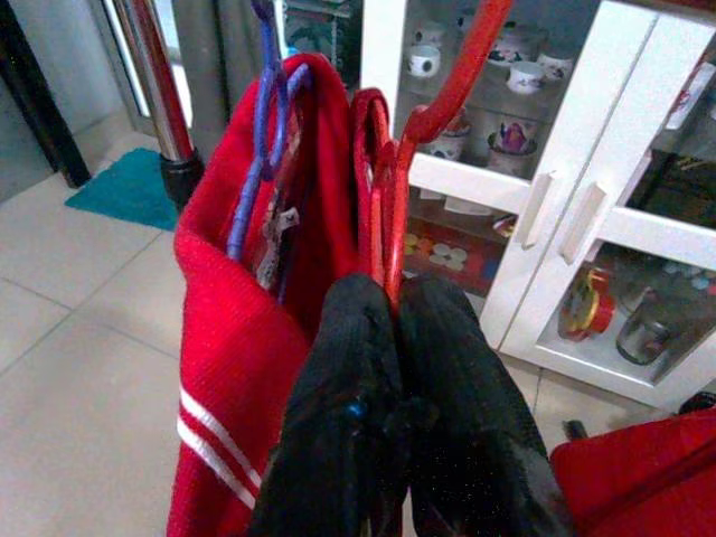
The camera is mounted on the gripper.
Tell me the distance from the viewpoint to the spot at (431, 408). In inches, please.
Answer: I'd say 2.5 in.
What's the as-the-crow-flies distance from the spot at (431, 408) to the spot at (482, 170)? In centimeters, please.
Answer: I get 74.4 cm.
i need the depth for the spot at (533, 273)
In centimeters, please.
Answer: I'd estimate 82.3 cm.
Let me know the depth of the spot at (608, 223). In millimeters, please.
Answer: It's about 704 mm away.
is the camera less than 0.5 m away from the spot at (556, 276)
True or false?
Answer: false
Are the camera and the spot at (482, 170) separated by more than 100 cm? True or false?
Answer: false
